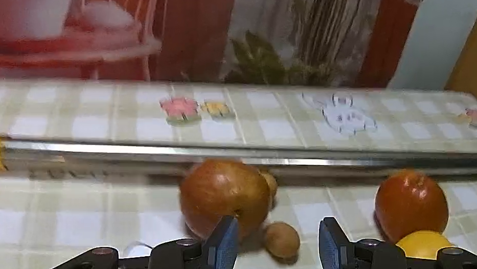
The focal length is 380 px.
Question: If a robot mixed up left and right and fetched what it thought was the left one of the small brown fruit at pixel [281, 240] and the lemon at pixel [424, 242] in this image, which would it bring, the lemon at pixel [424, 242] or the small brown fruit at pixel [281, 240]?
[A] the small brown fruit [B] the lemon
Answer: [B] the lemon

Question: With x counting up from the image's left edge, would assigning the small brown fruit at pixel [281, 240]'s x to the lemon at pixel [424, 242] by mistake give an x that is too large or too small?
[A] too small [B] too large
Answer: [A] too small

